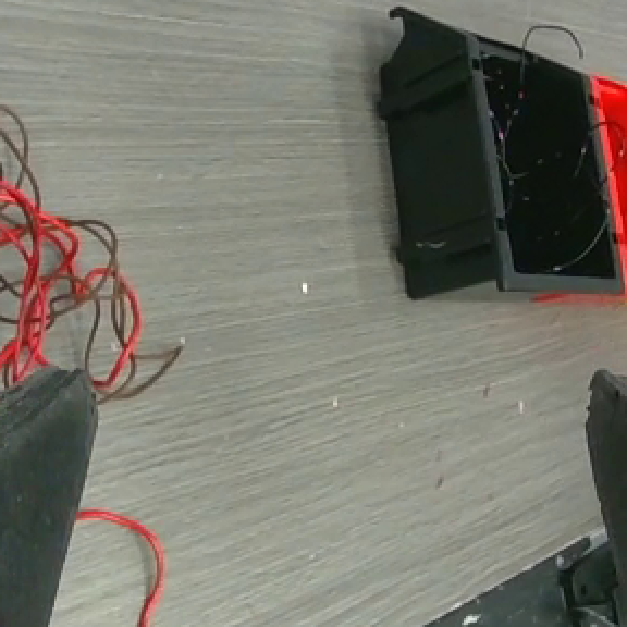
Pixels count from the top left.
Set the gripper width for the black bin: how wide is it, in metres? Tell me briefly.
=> Just about 0.134 m.
